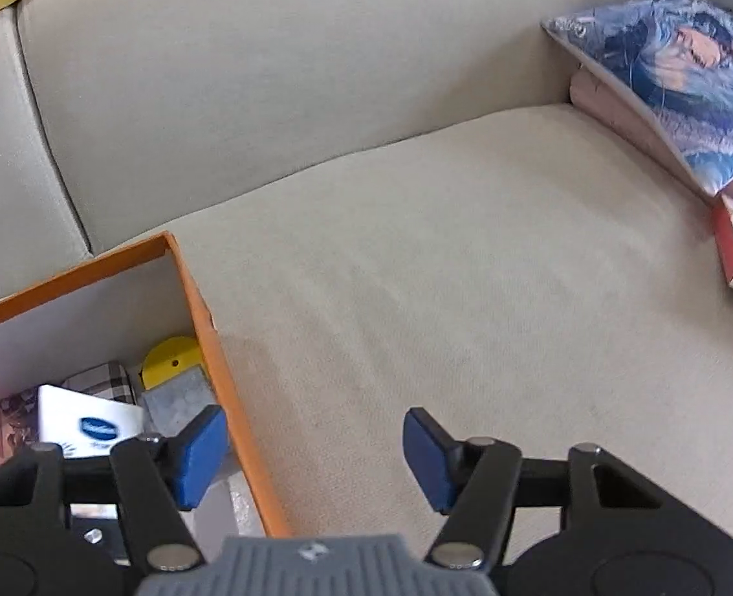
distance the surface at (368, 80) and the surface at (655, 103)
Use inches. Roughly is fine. Approximately 13in
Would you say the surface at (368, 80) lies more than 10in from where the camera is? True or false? True
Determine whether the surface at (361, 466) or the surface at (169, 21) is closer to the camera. The surface at (361, 466)
